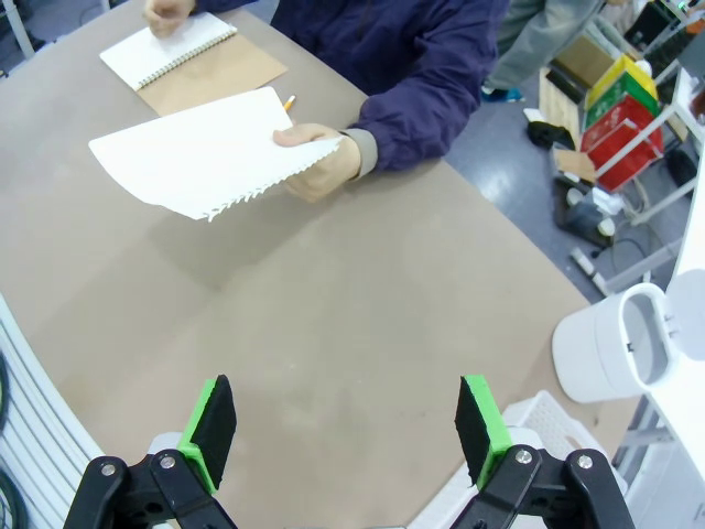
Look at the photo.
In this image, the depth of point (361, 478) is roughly 16 inches.
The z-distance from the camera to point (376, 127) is 18 inches.
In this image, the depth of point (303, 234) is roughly 19 inches.
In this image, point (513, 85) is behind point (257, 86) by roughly 50 inches.
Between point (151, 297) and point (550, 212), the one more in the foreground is point (151, 297).
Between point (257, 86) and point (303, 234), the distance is 10 inches.
